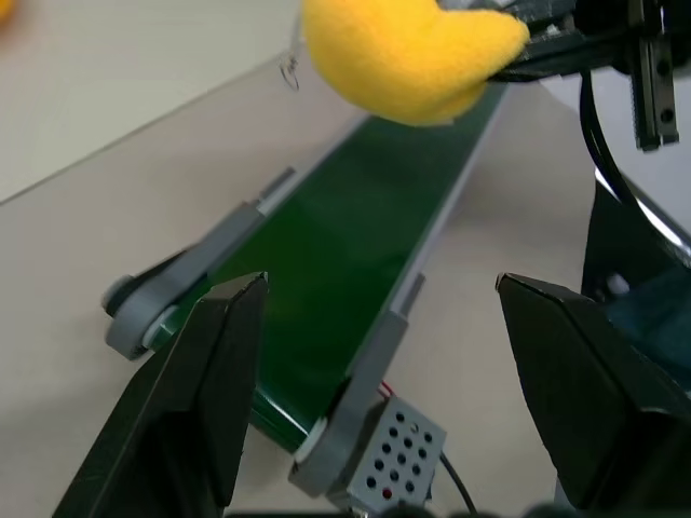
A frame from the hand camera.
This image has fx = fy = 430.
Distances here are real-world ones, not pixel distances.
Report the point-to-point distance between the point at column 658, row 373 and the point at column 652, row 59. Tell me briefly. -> approx 169 millimetres
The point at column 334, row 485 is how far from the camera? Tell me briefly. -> 225 millimetres or so.
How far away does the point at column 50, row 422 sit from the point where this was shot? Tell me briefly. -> Around 198 millimetres.
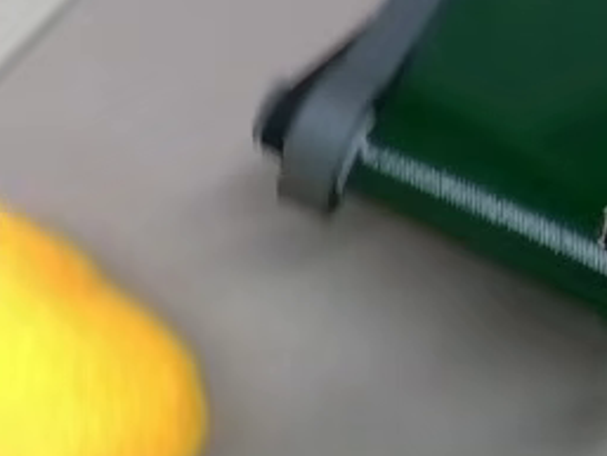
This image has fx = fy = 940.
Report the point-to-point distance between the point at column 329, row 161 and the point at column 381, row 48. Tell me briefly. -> approx 37 millimetres
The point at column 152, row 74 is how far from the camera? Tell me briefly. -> 315 millimetres or so.
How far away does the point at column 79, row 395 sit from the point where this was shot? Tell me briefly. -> Around 205 millimetres.
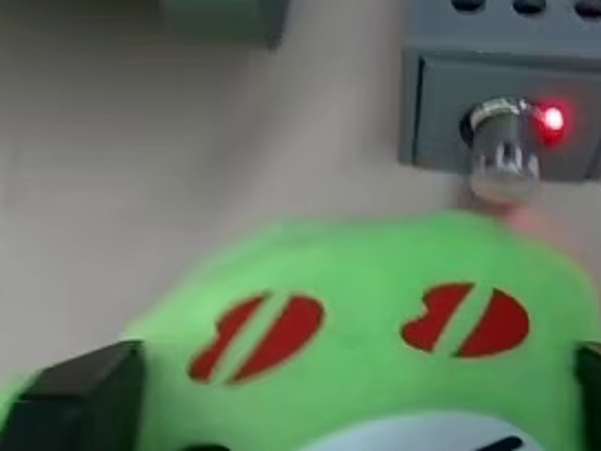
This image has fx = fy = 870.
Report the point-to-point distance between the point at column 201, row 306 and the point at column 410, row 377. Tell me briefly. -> approx 30 millimetres
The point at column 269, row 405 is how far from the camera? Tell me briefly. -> 100 millimetres or so.
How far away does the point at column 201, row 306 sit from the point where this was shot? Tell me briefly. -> Around 113 millimetres.
